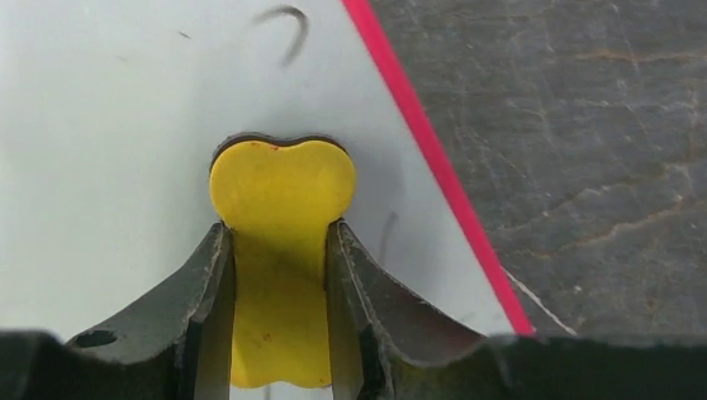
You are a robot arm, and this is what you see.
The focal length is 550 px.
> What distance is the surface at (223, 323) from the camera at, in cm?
10.6cm
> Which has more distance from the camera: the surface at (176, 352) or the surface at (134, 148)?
the surface at (134, 148)
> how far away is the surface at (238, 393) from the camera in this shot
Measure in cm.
17.6cm
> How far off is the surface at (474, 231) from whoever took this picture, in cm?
28.9cm
